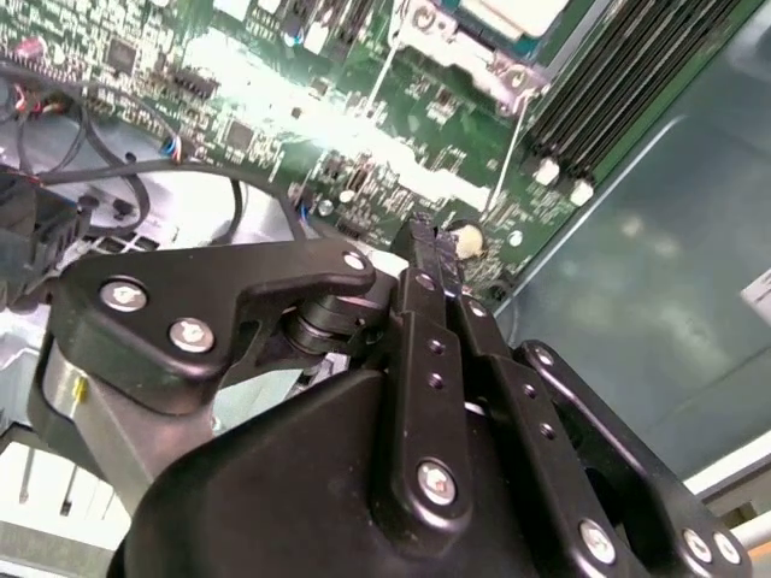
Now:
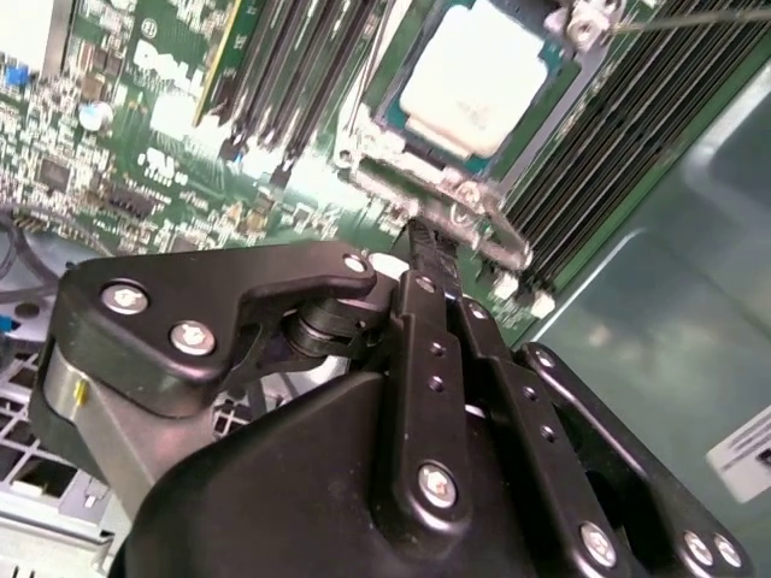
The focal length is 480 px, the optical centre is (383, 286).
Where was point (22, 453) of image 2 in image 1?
hidden
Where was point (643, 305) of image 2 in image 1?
[682, 182]
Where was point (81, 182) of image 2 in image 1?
[146, 64]
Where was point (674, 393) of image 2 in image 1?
[710, 250]
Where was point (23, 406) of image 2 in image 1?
hidden
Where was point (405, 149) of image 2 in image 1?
[457, 30]
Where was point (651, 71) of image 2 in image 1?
out of view
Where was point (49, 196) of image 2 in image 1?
[116, 79]
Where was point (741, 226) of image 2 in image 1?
out of view
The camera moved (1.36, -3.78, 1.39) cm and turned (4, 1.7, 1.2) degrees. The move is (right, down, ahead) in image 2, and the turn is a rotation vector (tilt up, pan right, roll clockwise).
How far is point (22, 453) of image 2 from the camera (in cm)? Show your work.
Match in image 1: hidden, so can't triangulate
Estimated depth ≈ 19.6 cm
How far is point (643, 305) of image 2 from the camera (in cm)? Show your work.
Match in image 1: (682, 182)
Lens distortion: small
With the camera's turn undone = (682, 182) rotated by (-4, -1.7, -1.2) degrees = (657, 212)
Disparity in y = 212 − 305 = -93 px
Pixels from centre = 212 − 286 = -74 px
Depth = (focal length × move down − pixels from centre × move ahead) ÷ disparity = (480 × (-3.78) − (-74) × 1.39) ÷ (-93) = (-1814.4 − (-102.86)) ÷ (-93) = -1711.54 ÷ (-93) = 18.4 cm
